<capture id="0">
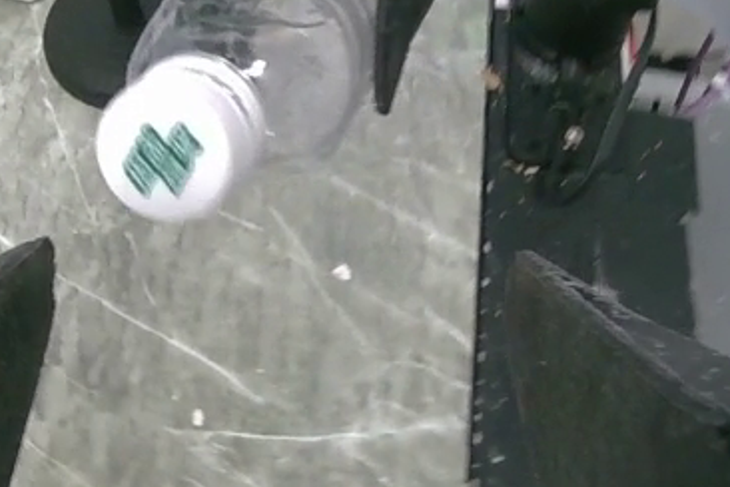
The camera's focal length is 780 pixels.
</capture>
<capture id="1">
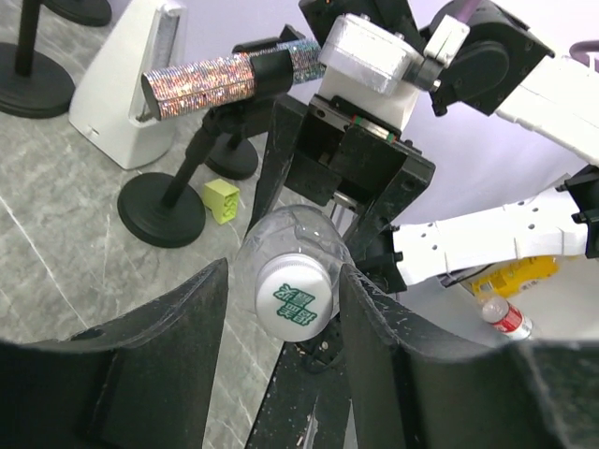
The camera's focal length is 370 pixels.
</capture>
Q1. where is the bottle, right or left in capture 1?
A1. Right

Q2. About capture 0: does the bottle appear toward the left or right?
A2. Left

